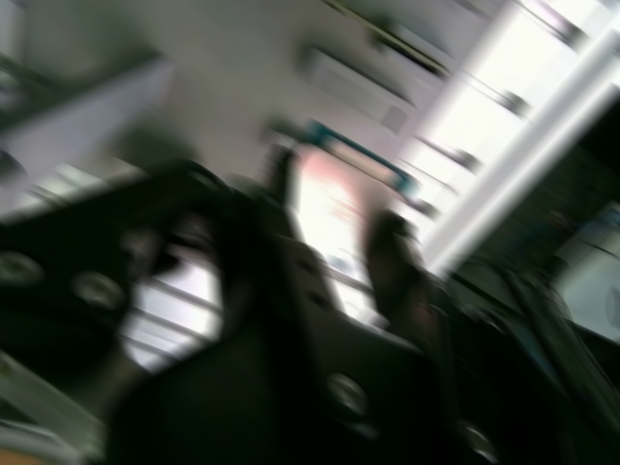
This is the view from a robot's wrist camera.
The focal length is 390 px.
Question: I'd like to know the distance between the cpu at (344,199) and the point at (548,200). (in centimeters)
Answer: 124.1 cm.

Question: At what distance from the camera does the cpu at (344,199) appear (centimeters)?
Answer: 14.5 cm.

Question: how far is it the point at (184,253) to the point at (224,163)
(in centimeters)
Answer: 14.0 cm.

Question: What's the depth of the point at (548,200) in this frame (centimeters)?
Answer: 115.5 cm.

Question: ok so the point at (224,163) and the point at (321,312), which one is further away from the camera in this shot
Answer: The point at (224,163).

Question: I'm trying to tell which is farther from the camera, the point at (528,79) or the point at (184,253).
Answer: The point at (528,79).

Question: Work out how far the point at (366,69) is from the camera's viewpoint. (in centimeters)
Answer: 20.1 cm.

